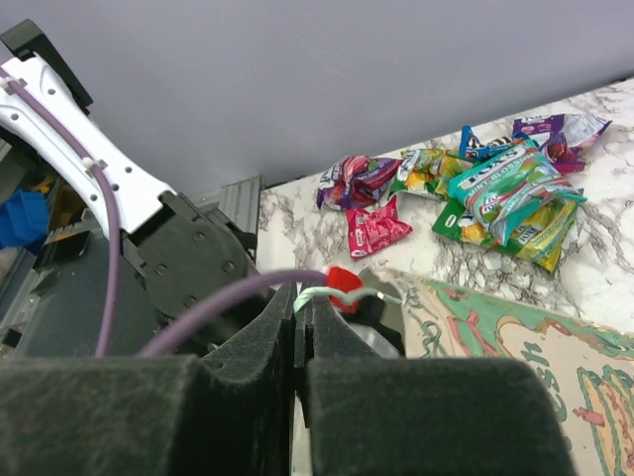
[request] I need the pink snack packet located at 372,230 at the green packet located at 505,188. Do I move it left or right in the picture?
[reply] right
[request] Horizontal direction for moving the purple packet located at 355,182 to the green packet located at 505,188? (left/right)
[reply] right
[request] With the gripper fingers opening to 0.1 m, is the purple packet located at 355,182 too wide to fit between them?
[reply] no
